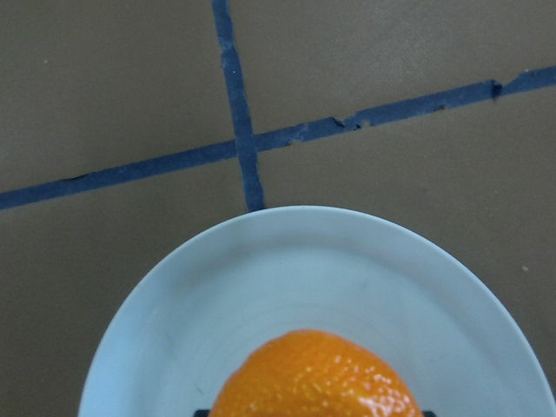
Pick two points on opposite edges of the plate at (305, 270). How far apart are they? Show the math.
Actual size: about 16.0 cm
Opposite edges: (118, 311), (506, 311)
Size in the image = 506 - 118 = 388 px
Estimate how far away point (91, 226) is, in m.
0.212
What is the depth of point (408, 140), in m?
0.196
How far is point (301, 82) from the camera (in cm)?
21.2
